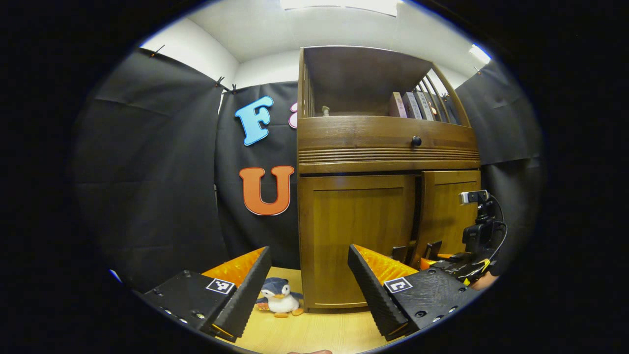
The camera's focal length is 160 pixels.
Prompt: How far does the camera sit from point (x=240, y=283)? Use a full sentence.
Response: The z-distance from the camera to point (x=240, y=283) is 73 mm.

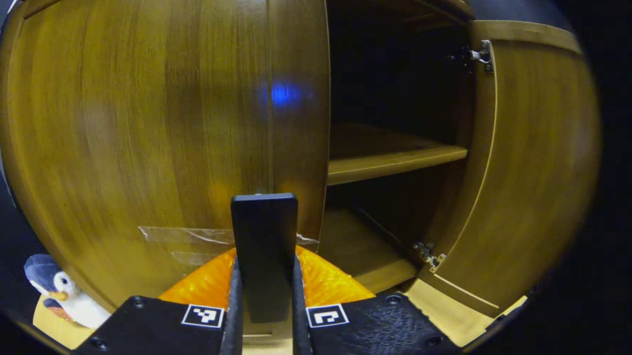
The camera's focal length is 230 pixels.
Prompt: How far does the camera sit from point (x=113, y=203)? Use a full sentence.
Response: The z-distance from the camera to point (x=113, y=203) is 93 mm.

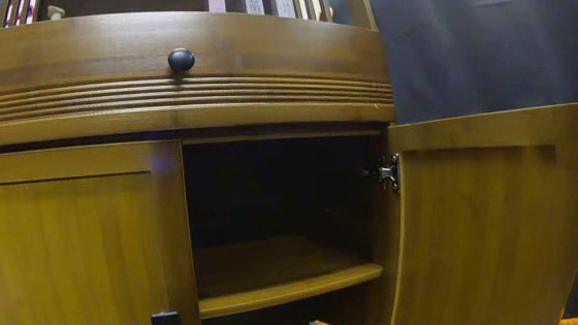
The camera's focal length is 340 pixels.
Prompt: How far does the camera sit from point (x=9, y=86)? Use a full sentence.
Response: The z-distance from the camera to point (x=9, y=86) is 216 mm.

